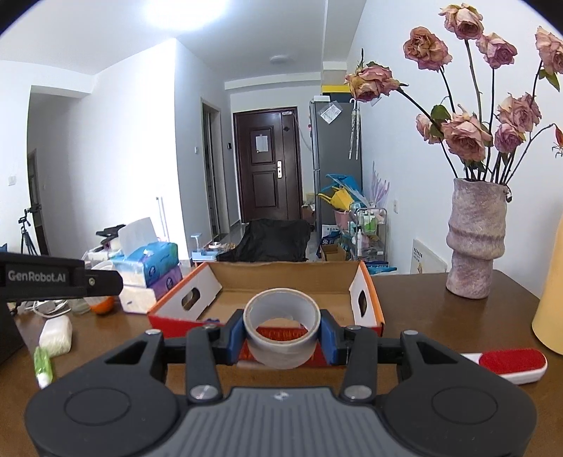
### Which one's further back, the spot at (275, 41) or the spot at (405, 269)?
the spot at (275, 41)

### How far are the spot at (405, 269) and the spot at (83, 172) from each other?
roughly 3.76m

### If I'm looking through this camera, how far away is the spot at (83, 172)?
roughly 2.58m

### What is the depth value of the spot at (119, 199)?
roughly 2.65m

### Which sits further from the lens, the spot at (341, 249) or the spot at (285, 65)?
the spot at (285, 65)

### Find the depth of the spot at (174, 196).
roughly 2.60m

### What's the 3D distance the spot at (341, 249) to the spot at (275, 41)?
roughly 2.70m

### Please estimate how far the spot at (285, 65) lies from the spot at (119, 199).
roughly 3.12m

